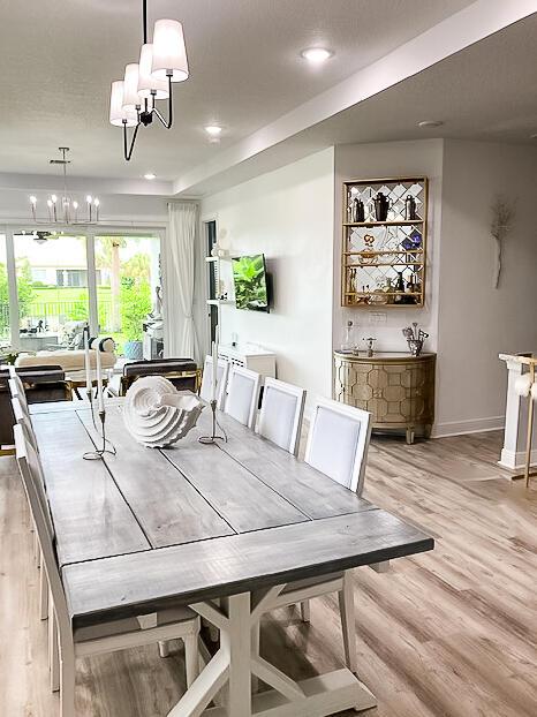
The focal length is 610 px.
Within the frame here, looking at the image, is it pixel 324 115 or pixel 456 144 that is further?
pixel 456 144

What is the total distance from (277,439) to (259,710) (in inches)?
47.8

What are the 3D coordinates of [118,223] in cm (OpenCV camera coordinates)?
(-219, -197, 892)

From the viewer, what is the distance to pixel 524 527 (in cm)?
360

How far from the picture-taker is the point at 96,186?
8.47 meters

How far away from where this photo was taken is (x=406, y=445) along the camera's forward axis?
5.39m

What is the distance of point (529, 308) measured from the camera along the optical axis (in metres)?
5.92

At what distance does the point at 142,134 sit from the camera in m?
5.75

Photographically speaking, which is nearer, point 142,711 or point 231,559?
point 231,559

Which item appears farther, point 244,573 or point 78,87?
point 78,87

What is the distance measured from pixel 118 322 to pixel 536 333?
581 centimetres

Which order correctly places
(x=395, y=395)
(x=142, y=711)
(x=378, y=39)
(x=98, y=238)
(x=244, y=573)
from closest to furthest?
(x=244, y=573), (x=142, y=711), (x=378, y=39), (x=395, y=395), (x=98, y=238)

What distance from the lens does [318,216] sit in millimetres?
5957

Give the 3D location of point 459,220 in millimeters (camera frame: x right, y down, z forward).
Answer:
(1704, -1230, 5477)

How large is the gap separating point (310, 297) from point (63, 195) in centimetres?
423

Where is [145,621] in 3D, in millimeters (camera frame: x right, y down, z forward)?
(-364, 781, 1818)

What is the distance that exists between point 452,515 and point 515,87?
2.73 m

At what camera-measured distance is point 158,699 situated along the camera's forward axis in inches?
84.7

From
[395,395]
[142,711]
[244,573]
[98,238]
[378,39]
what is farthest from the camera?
[98,238]

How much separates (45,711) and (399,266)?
14.8 ft

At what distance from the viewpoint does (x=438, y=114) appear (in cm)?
453

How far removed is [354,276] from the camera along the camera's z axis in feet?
18.8

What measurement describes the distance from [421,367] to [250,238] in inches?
122
